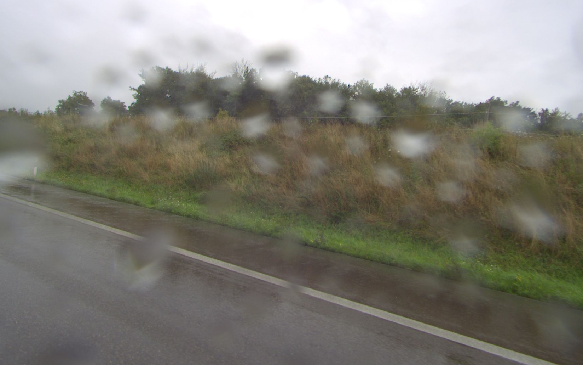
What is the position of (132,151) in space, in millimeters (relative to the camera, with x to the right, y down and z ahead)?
(-9465, -1760, 20396)

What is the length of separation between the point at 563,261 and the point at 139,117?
2605 centimetres

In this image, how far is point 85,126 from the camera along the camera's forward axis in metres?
27.5

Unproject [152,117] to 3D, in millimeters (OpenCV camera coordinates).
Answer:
(-11001, -4954, 27168)

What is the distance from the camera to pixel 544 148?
13.9m

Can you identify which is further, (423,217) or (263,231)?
(423,217)

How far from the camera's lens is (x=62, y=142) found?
84.5 ft

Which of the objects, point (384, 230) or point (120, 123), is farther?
point (120, 123)

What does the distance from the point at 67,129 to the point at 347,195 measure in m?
26.0

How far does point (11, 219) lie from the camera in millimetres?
6877

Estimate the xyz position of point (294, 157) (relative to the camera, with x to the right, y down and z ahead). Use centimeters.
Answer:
(12, -110, 1639)

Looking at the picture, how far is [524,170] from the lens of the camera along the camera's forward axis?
1210 centimetres

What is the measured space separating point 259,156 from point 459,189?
947 centimetres

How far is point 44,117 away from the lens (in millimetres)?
33550

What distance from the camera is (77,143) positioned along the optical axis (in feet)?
83.9

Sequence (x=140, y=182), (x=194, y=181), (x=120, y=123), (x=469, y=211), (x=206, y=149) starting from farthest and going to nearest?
(x=120, y=123) → (x=206, y=149) → (x=140, y=182) → (x=194, y=181) → (x=469, y=211)

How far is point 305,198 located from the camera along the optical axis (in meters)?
13.4

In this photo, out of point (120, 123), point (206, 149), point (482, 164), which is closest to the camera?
point (482, 164)

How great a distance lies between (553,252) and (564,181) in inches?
128

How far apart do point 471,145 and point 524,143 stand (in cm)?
185

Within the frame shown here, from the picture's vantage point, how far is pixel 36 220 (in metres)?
7.17

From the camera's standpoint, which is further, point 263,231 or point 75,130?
point 75,130

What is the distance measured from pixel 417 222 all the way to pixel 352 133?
823cm
